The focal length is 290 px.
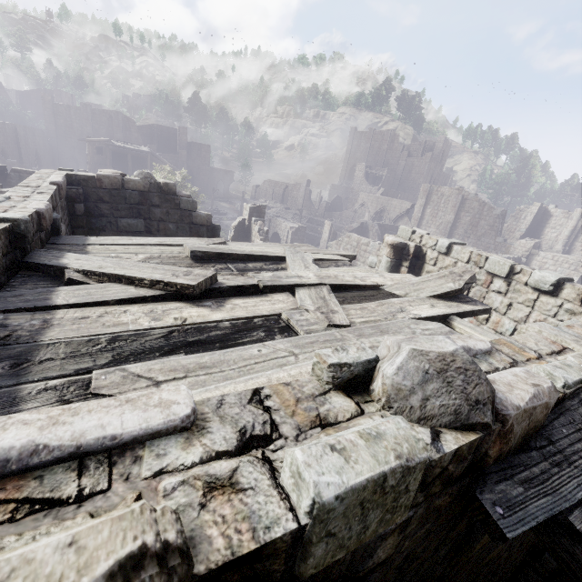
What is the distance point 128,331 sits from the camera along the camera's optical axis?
2.82 m

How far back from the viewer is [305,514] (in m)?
0.87

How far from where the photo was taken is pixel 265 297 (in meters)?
3.96

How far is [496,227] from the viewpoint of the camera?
3325cm

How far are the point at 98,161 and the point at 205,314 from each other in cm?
4402

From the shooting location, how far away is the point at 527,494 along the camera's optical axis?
1.51 metres

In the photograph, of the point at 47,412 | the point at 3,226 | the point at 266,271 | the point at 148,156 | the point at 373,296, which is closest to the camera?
the point at 47,412

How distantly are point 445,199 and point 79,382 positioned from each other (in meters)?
44.2

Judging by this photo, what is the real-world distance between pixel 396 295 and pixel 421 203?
137 feet

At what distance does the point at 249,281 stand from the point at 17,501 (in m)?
3.36

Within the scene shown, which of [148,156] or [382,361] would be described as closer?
[382,361]

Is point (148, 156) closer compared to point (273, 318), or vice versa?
point (273, 318)

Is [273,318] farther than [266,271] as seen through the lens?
No

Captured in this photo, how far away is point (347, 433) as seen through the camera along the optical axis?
3.49 feet

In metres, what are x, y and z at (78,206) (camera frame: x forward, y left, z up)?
(8.01, 5.84, 2.31)

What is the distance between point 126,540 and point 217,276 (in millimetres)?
3651

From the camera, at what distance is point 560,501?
1489 mm

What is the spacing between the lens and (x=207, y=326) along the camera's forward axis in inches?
122

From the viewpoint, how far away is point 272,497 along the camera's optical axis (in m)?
0.90

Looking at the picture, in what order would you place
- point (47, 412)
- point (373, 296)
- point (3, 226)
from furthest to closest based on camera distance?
point (373, 296)
point (3, 226)
point (47, 412)

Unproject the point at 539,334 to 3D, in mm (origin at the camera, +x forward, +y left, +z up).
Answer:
(2836, -2424, -421)

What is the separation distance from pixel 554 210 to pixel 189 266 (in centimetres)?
4732

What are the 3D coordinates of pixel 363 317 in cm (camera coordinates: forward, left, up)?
(379, -94, -35)
